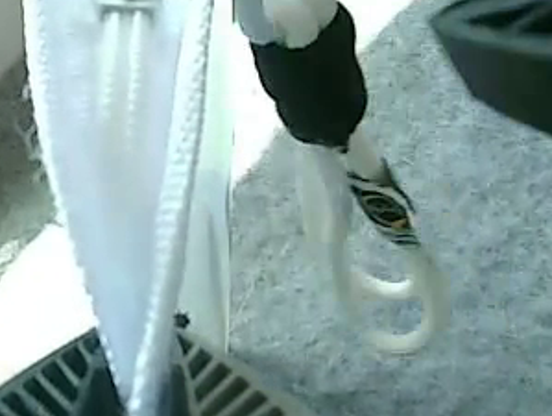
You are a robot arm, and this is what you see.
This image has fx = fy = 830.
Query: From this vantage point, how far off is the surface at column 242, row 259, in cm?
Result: 34 centimetres
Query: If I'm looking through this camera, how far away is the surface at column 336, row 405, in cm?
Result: 29 centimetres
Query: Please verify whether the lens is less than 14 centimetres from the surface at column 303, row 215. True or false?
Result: false
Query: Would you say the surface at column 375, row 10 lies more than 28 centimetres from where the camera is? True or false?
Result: true
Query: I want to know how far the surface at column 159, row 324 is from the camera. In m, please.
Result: 0.12 metres
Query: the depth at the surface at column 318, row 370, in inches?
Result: 12 inches
